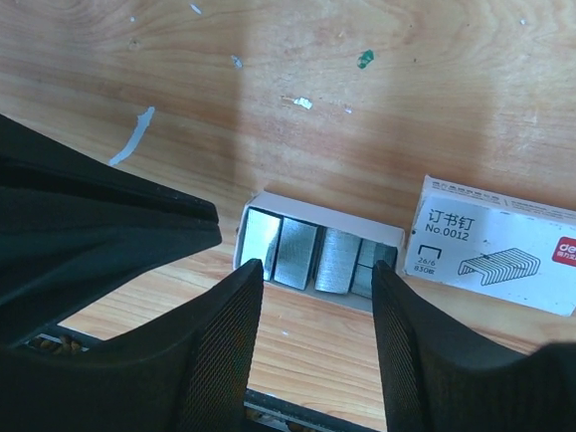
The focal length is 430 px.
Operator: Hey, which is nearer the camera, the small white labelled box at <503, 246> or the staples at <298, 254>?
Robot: the small white labelled box
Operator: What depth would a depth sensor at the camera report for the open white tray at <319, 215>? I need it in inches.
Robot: 6.0 in
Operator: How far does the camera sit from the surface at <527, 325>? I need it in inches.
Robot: 5.8 in
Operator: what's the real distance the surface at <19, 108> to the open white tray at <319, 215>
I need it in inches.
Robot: 5.2 in
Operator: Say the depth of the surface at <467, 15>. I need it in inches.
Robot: 4.6 in
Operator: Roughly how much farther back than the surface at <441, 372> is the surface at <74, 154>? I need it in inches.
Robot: 2.9 in
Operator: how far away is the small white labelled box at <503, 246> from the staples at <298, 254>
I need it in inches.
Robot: 2.7 in
